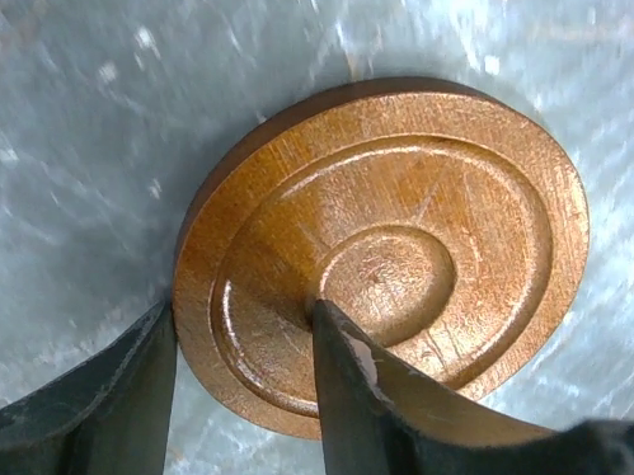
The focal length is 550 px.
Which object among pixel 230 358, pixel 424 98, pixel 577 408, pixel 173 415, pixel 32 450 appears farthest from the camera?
pixel 577 408

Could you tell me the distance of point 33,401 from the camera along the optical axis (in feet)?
0.257

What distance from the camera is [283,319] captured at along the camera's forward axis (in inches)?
5.70

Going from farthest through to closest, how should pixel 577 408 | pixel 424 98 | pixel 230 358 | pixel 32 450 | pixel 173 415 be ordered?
pixel 577 408 → pixel 173 415 → pixel 230 358 → pixel 424 98 → pixel 32 450

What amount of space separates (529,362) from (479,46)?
0.108 meters

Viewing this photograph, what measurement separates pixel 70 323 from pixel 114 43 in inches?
2.96

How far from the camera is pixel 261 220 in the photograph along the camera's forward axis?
129 mm

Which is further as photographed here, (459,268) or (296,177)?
(459,268)

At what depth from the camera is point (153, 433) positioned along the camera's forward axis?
0.103 meters

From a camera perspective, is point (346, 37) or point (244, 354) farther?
point (244, 354)

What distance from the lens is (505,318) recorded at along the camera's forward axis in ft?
0.522

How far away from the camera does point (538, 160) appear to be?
134 millimetres

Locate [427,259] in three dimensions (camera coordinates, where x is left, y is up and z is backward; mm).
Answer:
(-28, -6, -146)

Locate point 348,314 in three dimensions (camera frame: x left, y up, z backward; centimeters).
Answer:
(-0.8, -2.1, -14.8)

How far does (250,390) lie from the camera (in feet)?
0.506

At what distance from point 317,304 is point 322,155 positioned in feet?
0.132

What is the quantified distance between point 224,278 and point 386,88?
58 millimetres

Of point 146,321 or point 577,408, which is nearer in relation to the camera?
point 146,321

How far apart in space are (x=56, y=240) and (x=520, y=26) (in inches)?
4.67

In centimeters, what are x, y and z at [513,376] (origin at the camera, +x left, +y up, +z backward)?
(-6.4, -4.6, -19.0)

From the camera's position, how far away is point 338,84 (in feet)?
0.411

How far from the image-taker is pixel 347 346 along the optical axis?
109mm

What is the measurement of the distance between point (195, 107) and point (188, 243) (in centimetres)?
3.1
